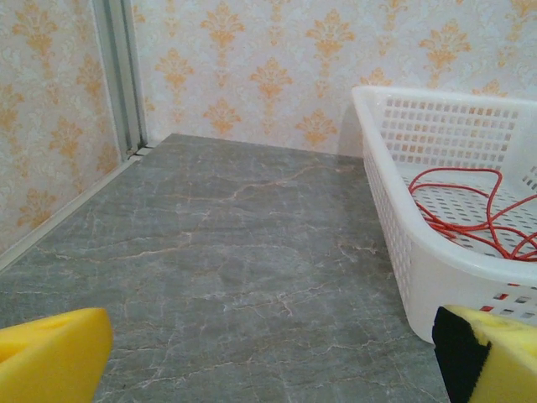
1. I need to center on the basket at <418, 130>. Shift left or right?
Right.
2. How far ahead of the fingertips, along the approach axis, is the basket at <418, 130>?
363 millimetres.
